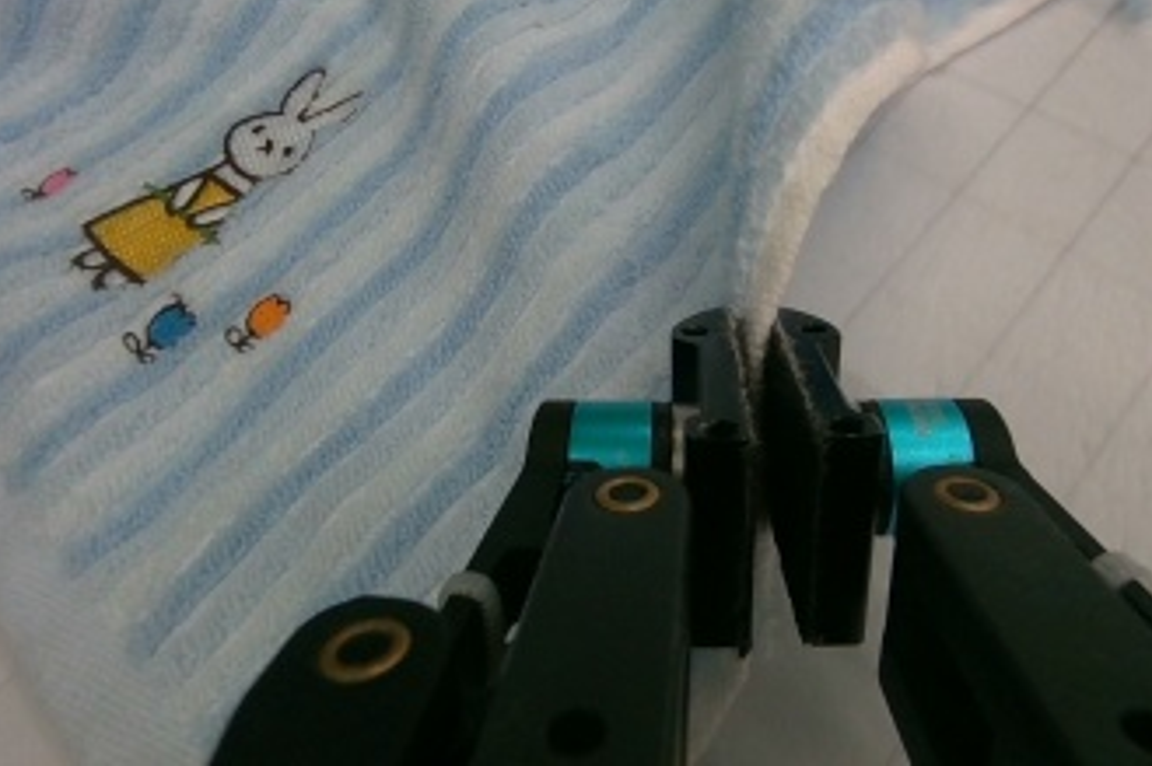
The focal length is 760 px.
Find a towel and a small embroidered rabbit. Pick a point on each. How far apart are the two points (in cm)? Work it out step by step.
Towel: at (355, 173), depth ≈ 14.5 cm
Small embroidered rabbit: at (159, 225), depth ≈ 14.5 cm
Difference across the image ≈ 3.9 cm
Depth difference = 14.5 - 14.5 = 0.0 cm
Distance = √(difference across the image² + depth difference²) = √(3.9² + 0.0²) = 3.9 cm
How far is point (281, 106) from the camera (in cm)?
15.6
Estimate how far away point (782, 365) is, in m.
0.088
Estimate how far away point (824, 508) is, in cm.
7.4
